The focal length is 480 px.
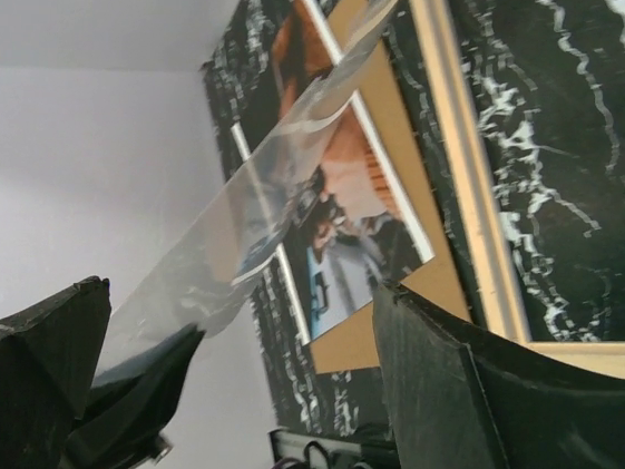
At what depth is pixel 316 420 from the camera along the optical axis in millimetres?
716

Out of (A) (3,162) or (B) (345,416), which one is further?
(A) (3,162)

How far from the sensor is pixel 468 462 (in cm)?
8.7

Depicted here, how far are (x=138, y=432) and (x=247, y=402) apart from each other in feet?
1.785

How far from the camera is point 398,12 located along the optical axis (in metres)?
0.486

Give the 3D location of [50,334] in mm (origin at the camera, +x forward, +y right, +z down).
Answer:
(102, -58, 22)

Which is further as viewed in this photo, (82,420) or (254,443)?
(254,443)

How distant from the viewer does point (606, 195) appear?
13.33 inches

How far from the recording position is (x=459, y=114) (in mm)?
419

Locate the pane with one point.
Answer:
(292, 184)

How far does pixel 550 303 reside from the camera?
0.380m

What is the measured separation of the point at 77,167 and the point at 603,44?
794 millimetres

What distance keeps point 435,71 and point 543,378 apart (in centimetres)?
39.2

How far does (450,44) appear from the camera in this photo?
42.7 centimetres

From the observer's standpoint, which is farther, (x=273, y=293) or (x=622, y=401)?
(x=273, y=293)

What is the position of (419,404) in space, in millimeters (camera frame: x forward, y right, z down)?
(111, 23, 38)

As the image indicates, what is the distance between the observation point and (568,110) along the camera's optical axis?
35.3 cm

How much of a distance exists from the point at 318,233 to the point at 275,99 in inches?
8.58
